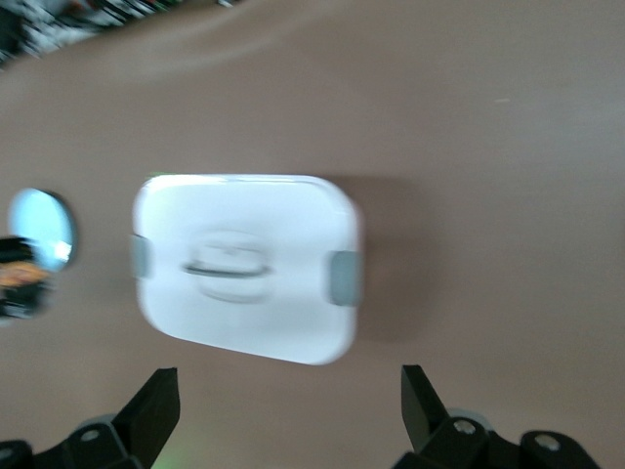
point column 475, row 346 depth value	0.548 meters
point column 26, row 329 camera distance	0.961 meters
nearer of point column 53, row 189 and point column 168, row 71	Point column 168, row 71
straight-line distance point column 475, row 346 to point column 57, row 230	0.878 meters
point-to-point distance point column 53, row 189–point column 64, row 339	0.362 meters
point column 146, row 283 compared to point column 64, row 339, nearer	Point column 146, row 283
